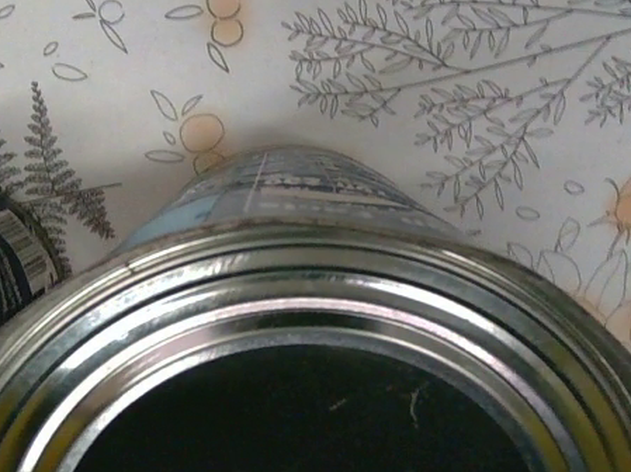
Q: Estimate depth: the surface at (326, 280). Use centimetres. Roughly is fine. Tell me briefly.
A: Somewhere near 6cm.
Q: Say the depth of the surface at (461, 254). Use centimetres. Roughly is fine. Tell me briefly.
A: Close to 6cm.
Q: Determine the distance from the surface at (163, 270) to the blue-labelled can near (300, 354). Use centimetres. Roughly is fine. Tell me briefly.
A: approx 2cm
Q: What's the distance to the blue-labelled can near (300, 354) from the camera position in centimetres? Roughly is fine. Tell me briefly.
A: It's roughly 6cm from the lens.
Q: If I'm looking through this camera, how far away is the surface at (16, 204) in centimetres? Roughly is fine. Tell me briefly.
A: The surface at (16, 204) sits about 16cm away.
